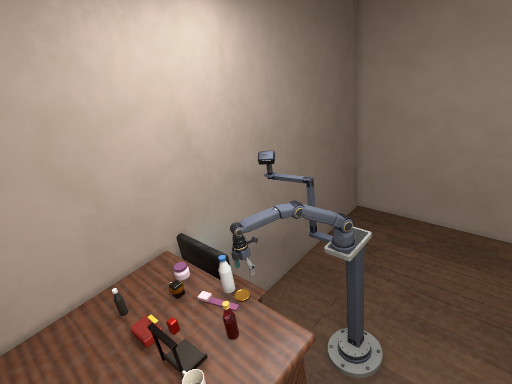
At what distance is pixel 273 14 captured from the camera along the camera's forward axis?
2.296 meters

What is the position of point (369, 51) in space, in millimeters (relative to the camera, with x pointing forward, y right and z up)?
(3173, 1089, 1348)

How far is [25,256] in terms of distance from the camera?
1.465 m

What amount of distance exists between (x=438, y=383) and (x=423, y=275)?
3.240 ft

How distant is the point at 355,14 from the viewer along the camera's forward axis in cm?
309.0

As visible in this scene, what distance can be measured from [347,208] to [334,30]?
189.3cm

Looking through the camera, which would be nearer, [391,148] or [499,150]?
[499,150]

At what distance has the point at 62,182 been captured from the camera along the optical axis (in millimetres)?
1515

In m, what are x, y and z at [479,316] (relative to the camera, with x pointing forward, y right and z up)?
(2.408, 1.627, -0.906)

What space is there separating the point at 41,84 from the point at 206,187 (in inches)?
41.68

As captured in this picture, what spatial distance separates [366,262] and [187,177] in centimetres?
194.6

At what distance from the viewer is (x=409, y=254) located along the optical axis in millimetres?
3106

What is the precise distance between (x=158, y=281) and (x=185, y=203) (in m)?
0.512

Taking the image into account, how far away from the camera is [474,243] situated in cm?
311.6

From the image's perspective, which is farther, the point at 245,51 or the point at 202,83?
the point at 245,51

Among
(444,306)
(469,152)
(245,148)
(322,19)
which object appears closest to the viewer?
(245,148)

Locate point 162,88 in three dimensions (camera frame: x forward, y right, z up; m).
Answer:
(1.789, -0.506, 0.560)

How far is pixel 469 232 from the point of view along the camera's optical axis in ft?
10.705

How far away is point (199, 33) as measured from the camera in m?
1.889

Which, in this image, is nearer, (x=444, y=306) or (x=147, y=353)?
(x=147, y=353)

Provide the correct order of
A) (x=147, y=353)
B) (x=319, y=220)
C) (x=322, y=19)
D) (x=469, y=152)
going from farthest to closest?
(x=469, y=152) > (x=322, y=19) > (x=319, y=220) > (x=147, y=353)

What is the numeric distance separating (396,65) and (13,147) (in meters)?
3.029

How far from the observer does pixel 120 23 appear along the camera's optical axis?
5.120 feet
